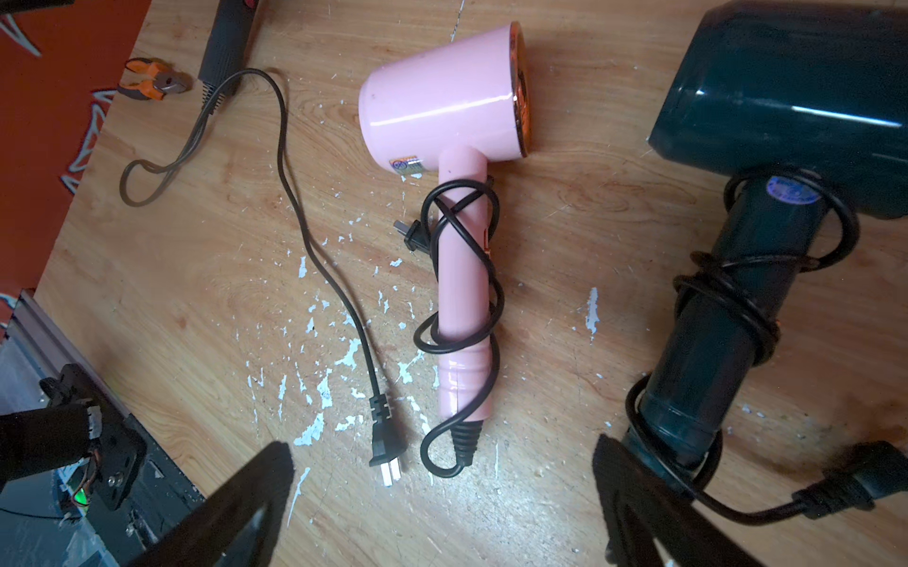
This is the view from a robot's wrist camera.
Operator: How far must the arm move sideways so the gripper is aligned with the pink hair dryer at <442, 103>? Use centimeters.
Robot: 0.3 to the left
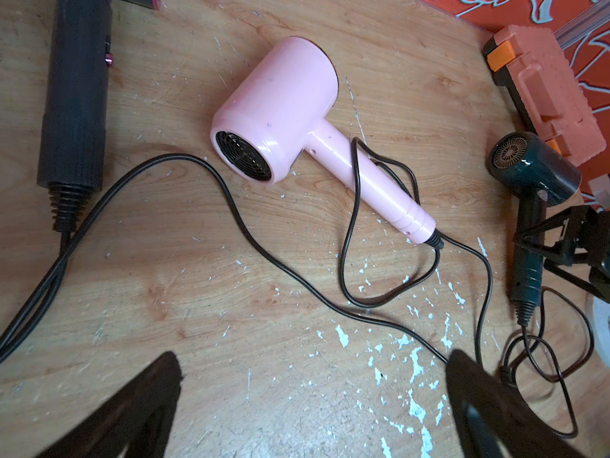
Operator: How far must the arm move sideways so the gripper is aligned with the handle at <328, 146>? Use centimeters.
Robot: 1.7 to the right
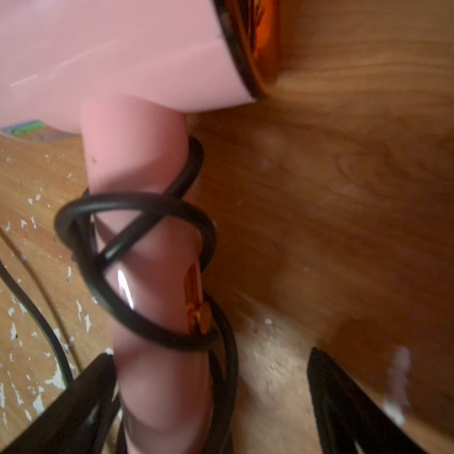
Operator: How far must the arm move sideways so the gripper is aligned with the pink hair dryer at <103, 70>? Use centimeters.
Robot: 2.9 to the left
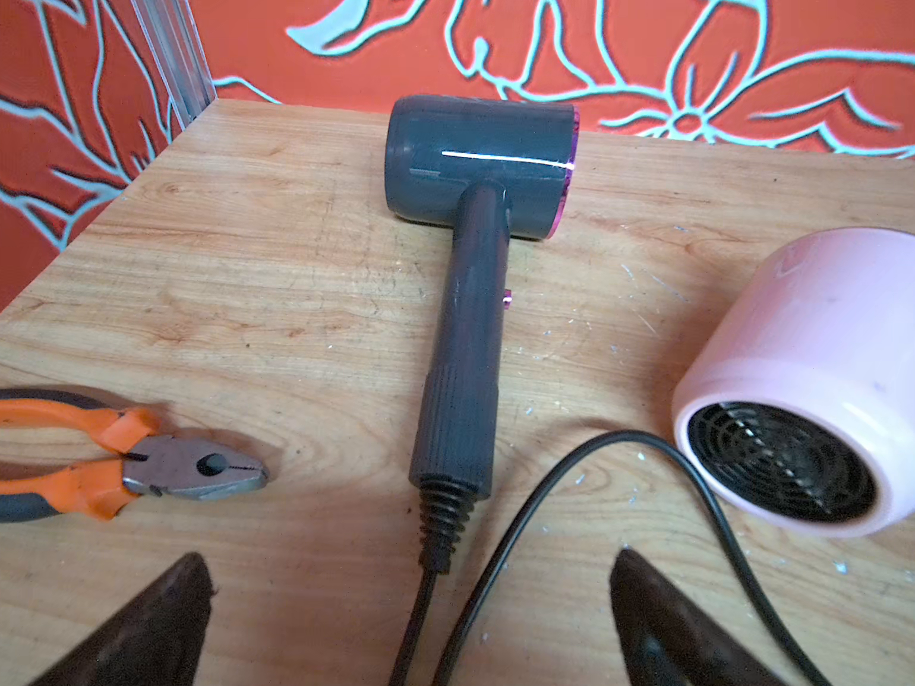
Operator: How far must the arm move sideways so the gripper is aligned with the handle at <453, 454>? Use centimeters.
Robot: 1.8 to the right
